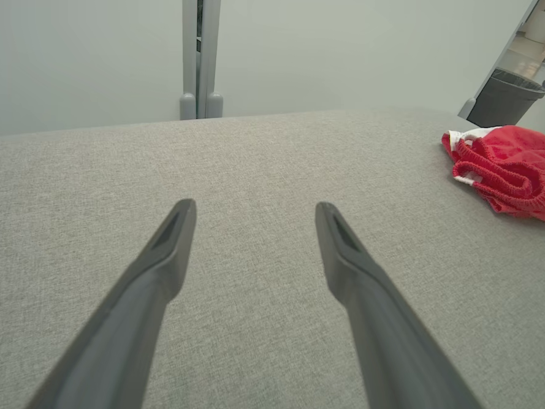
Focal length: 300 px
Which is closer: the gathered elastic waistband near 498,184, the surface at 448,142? gathered elastic waistband near 498,184
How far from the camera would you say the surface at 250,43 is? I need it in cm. 69.7
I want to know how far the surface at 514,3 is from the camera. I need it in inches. 35.4
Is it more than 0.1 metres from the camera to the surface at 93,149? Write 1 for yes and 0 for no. 1
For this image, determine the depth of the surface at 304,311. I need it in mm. 213
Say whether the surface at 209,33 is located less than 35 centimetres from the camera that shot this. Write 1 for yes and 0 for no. 0
